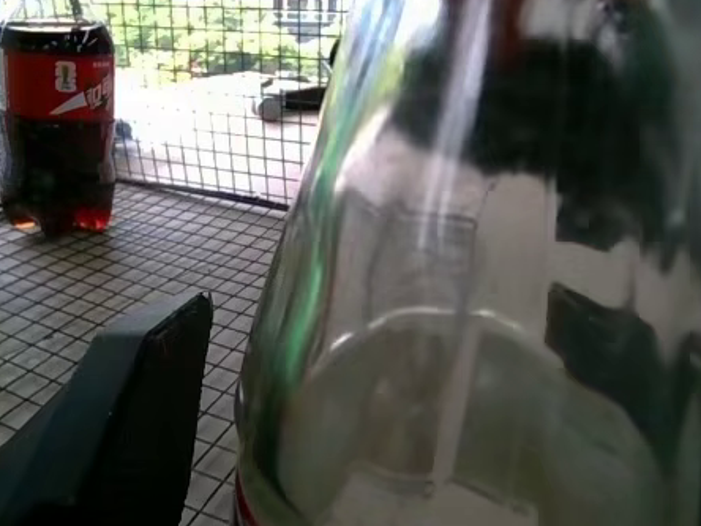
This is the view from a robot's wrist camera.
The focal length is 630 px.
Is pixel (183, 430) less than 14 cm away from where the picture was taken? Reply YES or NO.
YES.
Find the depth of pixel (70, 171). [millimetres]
346 mm.
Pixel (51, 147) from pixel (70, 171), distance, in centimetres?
1.7 cm.
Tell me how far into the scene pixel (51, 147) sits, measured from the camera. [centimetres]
33.5 cm.
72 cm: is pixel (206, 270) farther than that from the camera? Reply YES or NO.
NO.
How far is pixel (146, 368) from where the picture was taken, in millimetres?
71 mm.
